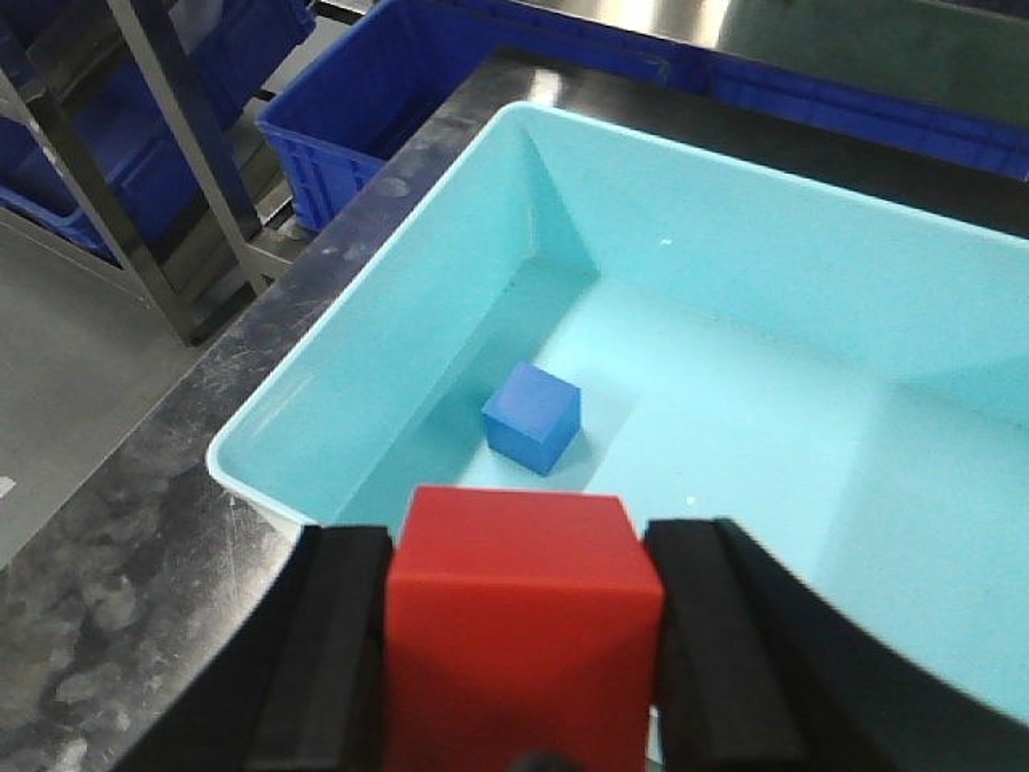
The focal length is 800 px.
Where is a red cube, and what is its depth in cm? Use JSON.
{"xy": [523, 587], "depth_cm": 9.5}
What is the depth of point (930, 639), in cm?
32.9
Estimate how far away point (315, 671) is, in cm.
8.1
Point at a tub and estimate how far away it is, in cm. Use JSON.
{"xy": [372, 322], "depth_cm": 35.3}
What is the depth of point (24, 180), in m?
1.434
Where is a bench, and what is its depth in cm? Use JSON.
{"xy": [147, 611], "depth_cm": 36.0}
